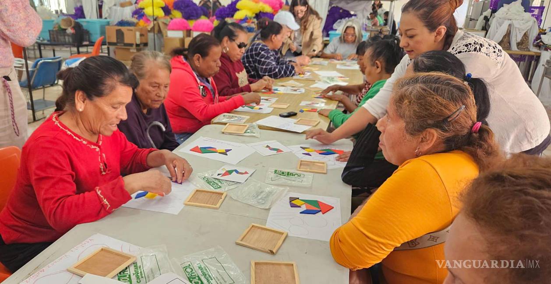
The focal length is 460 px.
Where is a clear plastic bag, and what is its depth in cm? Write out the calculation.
Position in the image: (258, 193)
Opposite edges: (229, 193), (284, 194)
Size in the image = √((284 − 229)² + (194 − 193)²) = 55 px
Actual size ≈ 21.6 cm
Distance = focal length × actual size / size in the image = 460 × 21.6 / 55 = 180.7 cm
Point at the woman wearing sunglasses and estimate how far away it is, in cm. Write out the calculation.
Position in the image: (234, 62)
Opposite edges: (223, 19), (243, 92)
Size in the image = √((243 − 223)² + (92 − 19)²) = 76 px
Actual size ≈ 59.0 cm
Distance = focal length × actual size / size in the image = 460 × 59.0 / 76 = 357.1 cm
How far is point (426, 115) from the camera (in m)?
1.466
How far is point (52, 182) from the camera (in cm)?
158.5
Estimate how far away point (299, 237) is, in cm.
157.5
